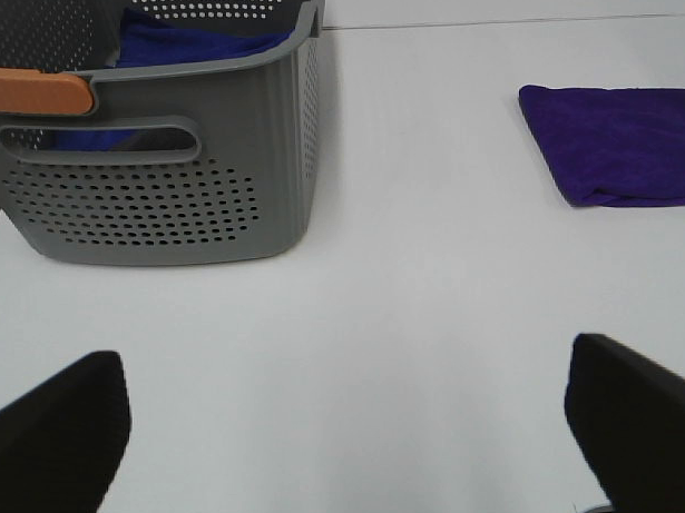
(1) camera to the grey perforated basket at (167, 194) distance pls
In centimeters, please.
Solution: 37.6 centimeters
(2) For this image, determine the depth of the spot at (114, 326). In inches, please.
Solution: 16.3 inches
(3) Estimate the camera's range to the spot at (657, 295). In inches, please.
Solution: 17.0 inches
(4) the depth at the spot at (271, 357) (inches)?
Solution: 15.7 inches
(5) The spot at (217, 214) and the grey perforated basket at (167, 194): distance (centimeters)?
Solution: 3.9 centimeters
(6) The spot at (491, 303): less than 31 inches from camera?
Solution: Yes
